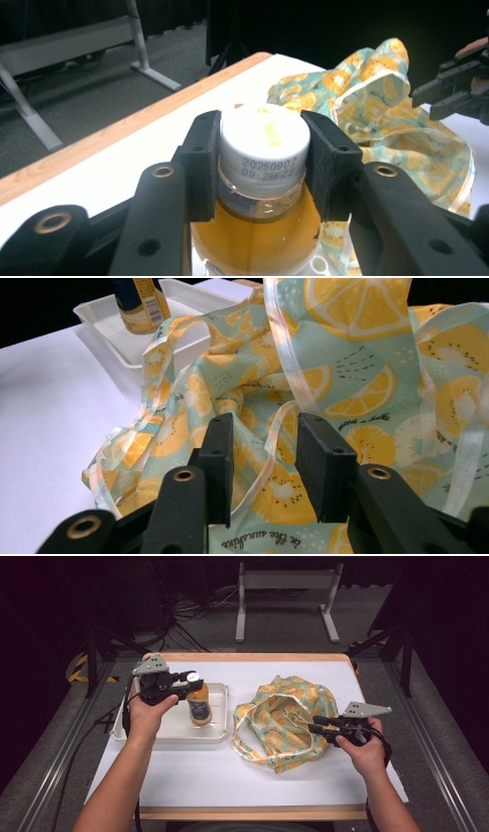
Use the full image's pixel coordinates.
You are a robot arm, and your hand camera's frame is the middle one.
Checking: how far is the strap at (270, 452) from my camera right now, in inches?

6.4 in

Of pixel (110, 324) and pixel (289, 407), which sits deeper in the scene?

pixel (110, 324)

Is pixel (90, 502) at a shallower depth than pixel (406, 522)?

no

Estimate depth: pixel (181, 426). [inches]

7.0 in

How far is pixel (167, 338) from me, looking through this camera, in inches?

9.8 in

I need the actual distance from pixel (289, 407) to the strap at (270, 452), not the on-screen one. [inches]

2.0 in

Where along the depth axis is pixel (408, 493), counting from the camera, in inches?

2.4 in

